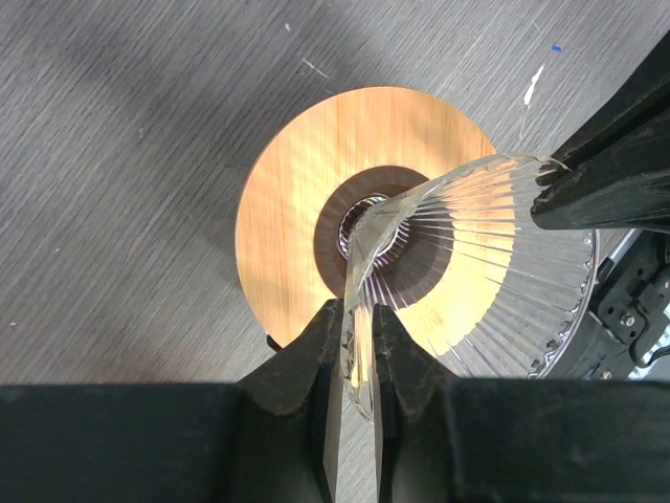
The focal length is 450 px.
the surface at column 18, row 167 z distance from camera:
0.223 m
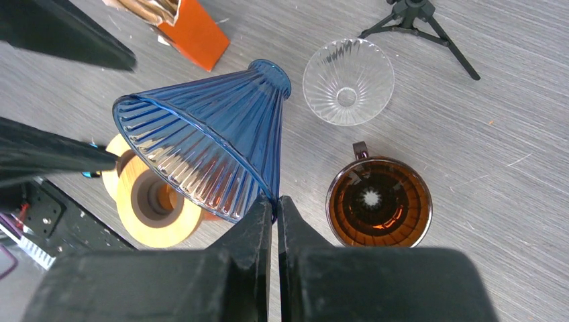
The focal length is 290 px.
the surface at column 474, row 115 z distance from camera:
0.353 m
